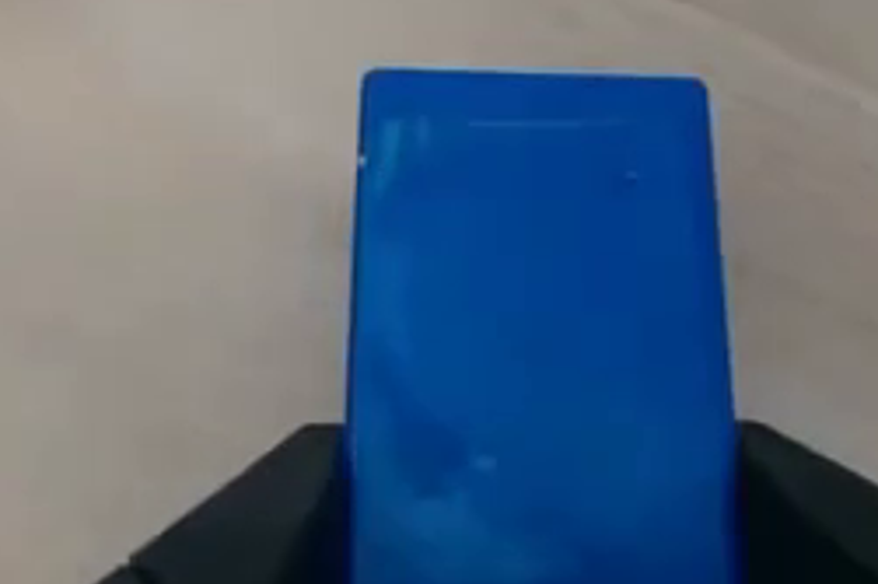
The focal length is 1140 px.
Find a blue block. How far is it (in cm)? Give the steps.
Location: (540, 354)
Endpoints: (353, 402), (734, 413)
Size in the image = √((734 − 353)² + (413 − 402)²) = 381 px
Physical size ≈ 3.3 cm
Distance from the camera = focal length × physical size / size in the image = 1140 × 3.3 / 381 = 9.9 cm
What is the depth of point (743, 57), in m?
0.144
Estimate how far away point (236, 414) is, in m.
0.125
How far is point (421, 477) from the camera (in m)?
0.095
